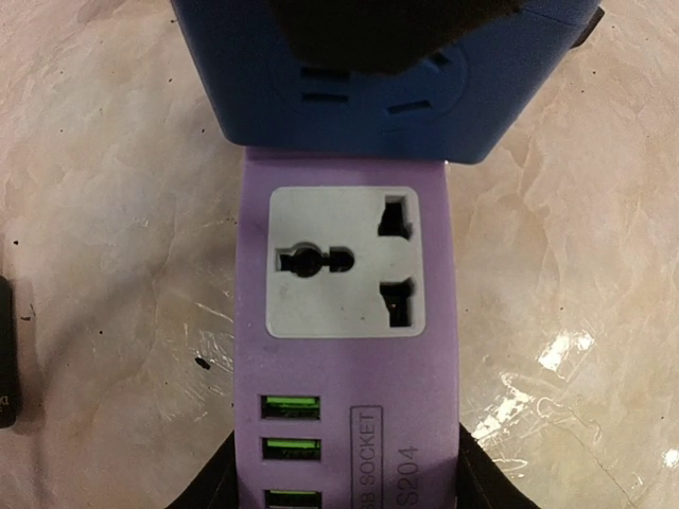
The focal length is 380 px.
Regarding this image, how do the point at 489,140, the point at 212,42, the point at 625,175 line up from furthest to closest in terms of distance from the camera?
1. the point at 625,175
2. the point at 489,140
3. the point at 212,42

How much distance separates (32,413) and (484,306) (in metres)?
0.165

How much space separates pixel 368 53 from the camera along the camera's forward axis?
0.043 metres

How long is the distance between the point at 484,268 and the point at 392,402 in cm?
5.7

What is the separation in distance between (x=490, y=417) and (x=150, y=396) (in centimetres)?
10.6

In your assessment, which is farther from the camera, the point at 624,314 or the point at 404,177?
the point at 624,314

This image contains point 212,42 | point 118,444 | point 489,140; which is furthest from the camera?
point 118,444

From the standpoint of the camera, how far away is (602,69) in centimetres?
13.3

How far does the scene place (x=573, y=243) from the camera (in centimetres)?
11.3

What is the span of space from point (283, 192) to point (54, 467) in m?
0.131

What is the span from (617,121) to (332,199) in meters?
0.139

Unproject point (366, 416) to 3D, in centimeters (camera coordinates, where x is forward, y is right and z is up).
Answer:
(7.2, 0.5, -3.3)

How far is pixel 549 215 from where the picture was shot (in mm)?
115

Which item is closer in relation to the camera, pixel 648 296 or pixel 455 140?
pixel 455 140

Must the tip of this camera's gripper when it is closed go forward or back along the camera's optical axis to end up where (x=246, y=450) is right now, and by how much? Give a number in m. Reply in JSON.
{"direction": "back", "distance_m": 0.024}

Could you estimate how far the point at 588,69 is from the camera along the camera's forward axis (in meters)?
0.132

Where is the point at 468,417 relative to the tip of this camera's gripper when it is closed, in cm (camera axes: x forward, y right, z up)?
(0.7, 3.7, 0.2)

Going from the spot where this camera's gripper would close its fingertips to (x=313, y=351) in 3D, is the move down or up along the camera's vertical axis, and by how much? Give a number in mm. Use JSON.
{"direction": "up", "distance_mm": 31}

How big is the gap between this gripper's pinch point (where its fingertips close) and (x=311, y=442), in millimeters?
26

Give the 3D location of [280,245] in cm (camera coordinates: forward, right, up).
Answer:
(8.1, -1.3, 0.2)

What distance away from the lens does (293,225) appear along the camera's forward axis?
0.082 metres

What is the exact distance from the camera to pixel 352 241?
0.081 m

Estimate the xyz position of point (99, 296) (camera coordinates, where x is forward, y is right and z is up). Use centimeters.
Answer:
(10.8, -8.1, -1.4)

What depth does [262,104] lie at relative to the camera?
0.207 ft

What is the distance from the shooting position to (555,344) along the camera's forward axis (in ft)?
0.346

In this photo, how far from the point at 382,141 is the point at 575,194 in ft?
0.290

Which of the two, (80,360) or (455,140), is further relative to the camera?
(80,360)
